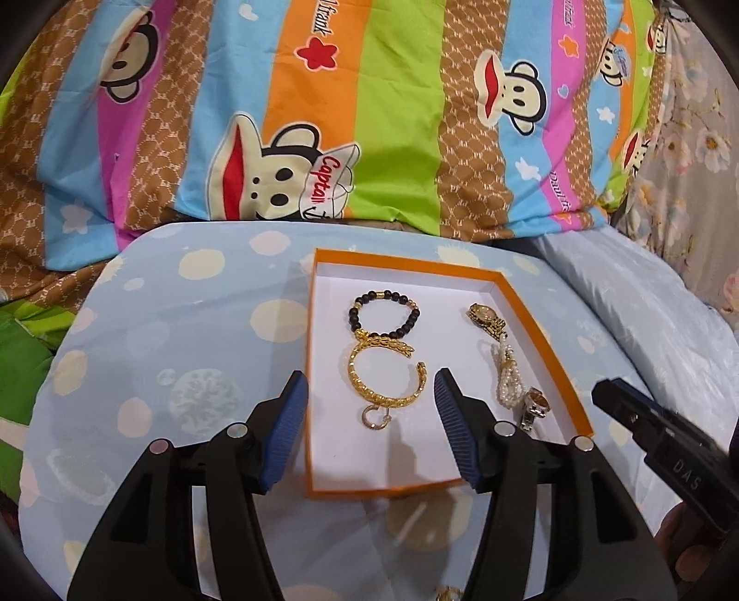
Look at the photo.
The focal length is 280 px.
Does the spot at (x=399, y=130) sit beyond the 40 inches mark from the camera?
No.

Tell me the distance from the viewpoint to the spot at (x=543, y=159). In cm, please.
47.0 centimetres.

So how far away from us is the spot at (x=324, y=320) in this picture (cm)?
23.4 centimetres.

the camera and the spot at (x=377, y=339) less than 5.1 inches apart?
No.

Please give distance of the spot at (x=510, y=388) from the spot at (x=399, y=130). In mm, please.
380 millimetres.

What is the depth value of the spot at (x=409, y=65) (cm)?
35.7 centimetres.

